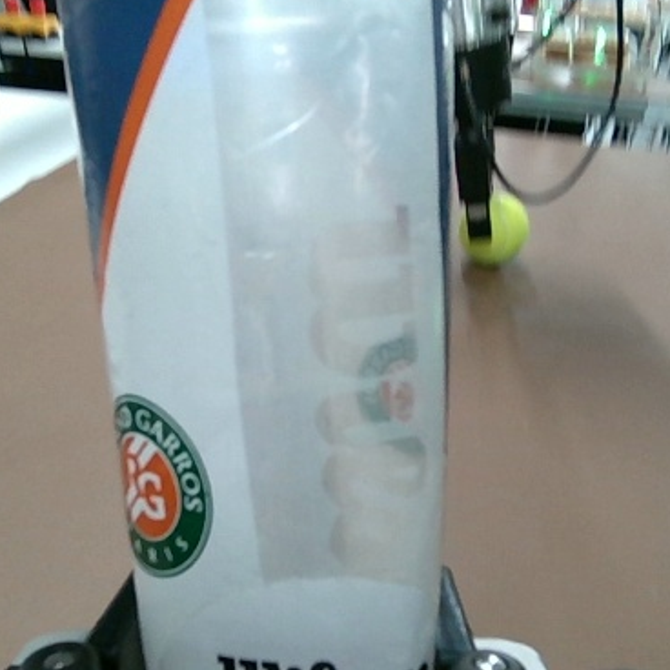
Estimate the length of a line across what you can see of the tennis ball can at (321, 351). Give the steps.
True size ≈ 5.5 cm
Opposite edges: (108, 351), (445, 351)
Apparent size = 445 - 108 = 337 px
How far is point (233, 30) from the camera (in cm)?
9.7
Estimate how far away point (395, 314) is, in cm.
11.0
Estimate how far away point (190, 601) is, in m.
0.116
